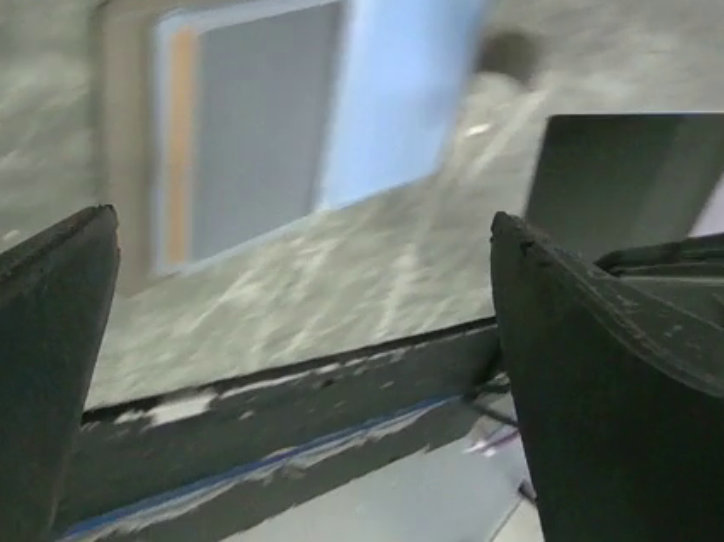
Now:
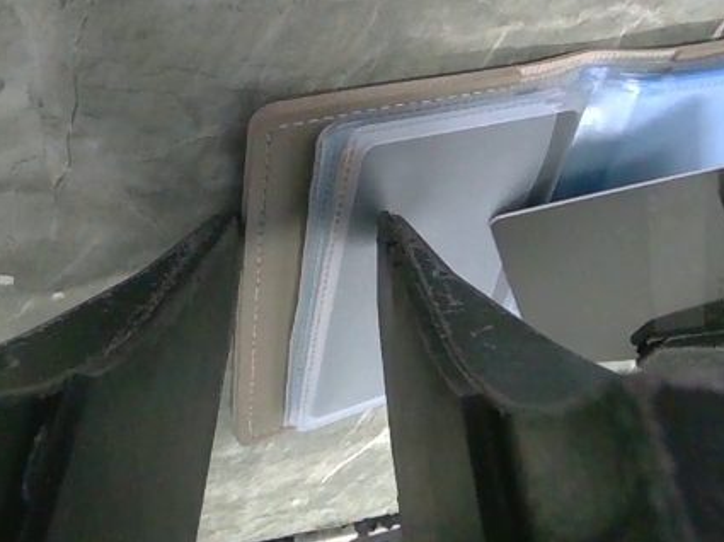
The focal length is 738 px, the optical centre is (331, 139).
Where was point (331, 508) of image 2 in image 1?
[191, 366]
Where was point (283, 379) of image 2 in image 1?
[157, 217]
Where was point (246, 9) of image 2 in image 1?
out of view
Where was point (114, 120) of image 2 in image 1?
out of view
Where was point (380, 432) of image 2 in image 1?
[228, 287]
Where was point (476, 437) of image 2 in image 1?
on the gripper
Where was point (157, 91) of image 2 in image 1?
out of view
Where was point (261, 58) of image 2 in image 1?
out of view
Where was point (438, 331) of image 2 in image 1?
on the gripper
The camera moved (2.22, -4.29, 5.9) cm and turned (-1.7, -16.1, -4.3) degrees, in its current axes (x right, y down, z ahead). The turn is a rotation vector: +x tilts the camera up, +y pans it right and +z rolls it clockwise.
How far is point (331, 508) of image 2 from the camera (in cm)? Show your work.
Match in image 1: (191, 366)
Lens distortion: small
Without the rotation = (191, 366) rotated by (1.7, 16.1, 4.3) degrees = (385, 336)
Shift in y = 336 - 508 = -172 px
Pixels from centre = 336 - 139 = 197 px
Depth = (focal length * move down - pixels from centre * move ahead) / shift = (738 * (-4.29) - 197 * 5.9) / (-172) = (-3166.02 - 1162.3) / (-172) = -4328.32 / (-172) = 25.2 cm
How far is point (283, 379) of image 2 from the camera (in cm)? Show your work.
Match in image 1: (157, 217)
Lens distortion: small
Without the rotation = (157, 217) rotated by (1.7, 16.1, 4.3) degrees = (363, 188)
Shift in y = 188 - 379 = -191 px
Pixels from centre = 188 - 139 = 49 px
Depth = (focal length * move down - pixels from centre * move ahead) / shift = (738 * (-4.29) - 49 * 5.9) / (-191) = (-3166.02 - 289.1) / (-191) = -3455.12 / (-191) = 18.1 cm
